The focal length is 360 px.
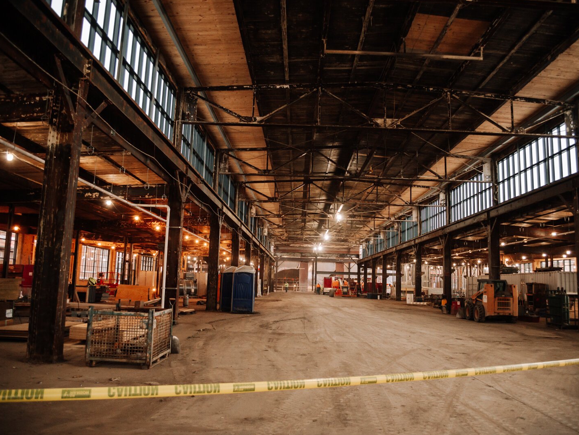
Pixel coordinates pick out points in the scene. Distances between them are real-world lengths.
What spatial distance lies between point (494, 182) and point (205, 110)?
17.2 m

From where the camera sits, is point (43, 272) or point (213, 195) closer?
point (43, 272)

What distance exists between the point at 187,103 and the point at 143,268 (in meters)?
38.2

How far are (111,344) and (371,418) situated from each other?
201 inches

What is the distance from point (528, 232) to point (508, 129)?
492 inches

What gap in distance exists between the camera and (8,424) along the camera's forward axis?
13.1ft

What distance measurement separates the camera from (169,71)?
511 inches

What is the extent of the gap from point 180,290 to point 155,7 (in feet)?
83.2

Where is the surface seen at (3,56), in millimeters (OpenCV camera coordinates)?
(-5887, -3296, 7305)

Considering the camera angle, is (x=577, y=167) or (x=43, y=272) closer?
(x=43, y=272)

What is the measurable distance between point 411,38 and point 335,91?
3765mm

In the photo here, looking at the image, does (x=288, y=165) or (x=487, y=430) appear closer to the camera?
(x=487, y=430)

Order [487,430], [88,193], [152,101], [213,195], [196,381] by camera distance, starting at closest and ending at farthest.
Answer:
[487,430], [196,381], [152,101], [88,193], [213,195]

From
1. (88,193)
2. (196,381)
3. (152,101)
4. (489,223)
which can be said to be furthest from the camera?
(489,223)

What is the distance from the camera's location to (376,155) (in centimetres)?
2170

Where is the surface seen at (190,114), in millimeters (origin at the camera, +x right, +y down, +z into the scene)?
(-4007, -4162, 14476)

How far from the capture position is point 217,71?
13.8 metres

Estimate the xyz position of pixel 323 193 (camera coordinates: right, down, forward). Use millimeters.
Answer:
(2844, -1996, 30626)

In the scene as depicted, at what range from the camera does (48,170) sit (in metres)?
7.04

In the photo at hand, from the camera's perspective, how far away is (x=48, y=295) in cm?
670

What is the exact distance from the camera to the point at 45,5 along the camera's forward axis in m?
6.03

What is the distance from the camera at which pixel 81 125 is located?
745cm

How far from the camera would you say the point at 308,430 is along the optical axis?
4.24m
